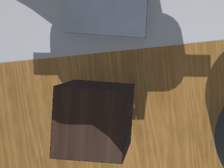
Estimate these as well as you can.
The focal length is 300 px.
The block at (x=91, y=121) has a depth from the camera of 19.3 centimetres.
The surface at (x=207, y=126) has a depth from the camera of 22.6 centimetres.
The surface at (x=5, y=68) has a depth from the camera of 24.9 centimetres.
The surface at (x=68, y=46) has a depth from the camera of 23.9 centimetres.
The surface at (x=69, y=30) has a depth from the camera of 23.3 centimetres.
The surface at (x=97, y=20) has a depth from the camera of 22.8 centimetres.
